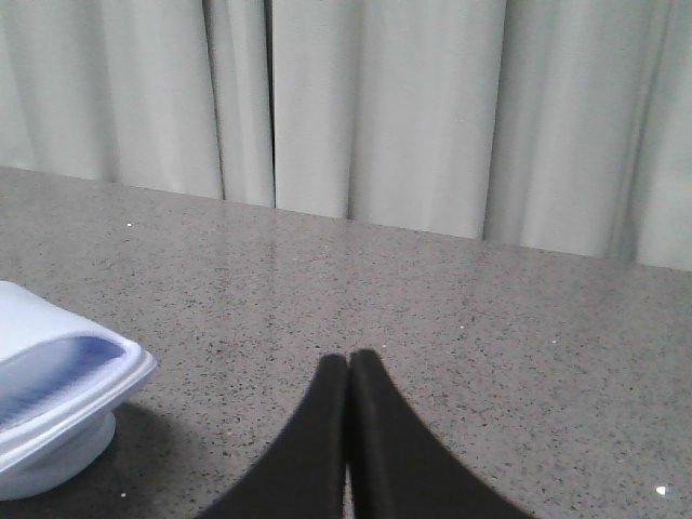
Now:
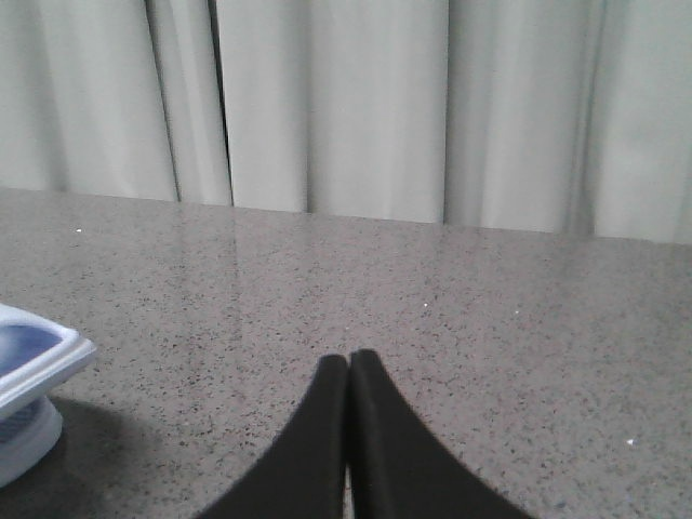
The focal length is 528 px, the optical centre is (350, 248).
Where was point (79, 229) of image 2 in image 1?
[129, 223]
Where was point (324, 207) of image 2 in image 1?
[365, 214]
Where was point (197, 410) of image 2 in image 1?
[239, 420]
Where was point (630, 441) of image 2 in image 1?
[662, 490]
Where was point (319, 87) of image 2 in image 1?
[368, 96]
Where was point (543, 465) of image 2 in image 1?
[573, 508]
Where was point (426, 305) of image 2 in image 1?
[463, 327]
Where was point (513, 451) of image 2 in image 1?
[543, 490]
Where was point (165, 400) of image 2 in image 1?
[210, 407]
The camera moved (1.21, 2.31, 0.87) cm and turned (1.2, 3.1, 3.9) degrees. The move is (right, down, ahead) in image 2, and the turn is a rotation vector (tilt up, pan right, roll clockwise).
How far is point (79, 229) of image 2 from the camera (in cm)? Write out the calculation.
Match in image 1: (129, 223)
Lens distortion: small
Corrected for the turn = (129, 223) rotated by (-1.2, -3.1, -3.9) degrees = (94, 250)
Parallax in y = 250 - 229 = 21 px
Pixels from centre = 250 - 248 = 2 px
Depth = (focal length * move down - pixels from centre * move ahead) / parallax = (528 * 2.31 - 2 * 0.87) / 21 = (1219.68 - 1.74) / 21 = 1217.94 / 21 = 58.0 cm
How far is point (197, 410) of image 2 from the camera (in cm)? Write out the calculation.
Match in image 1: (239, 420)
Lens distortion: small
Corrected for the turn = (239, 420) rotated by (-1.2, -3.1, -3.9) degrees = (221, 443)
Parallax in y = 443 - 410 = 33 px
Pixels from centre = 443 - 248 = 195 px
Depth = (focal length * move down - pixels from centre * move ahead) / parallax = (528 * 2.31 - 195 * 0.87) / 33 = (1219.68 - 169.65) / 33 = 1050.03 / 33 = 31.8 cm
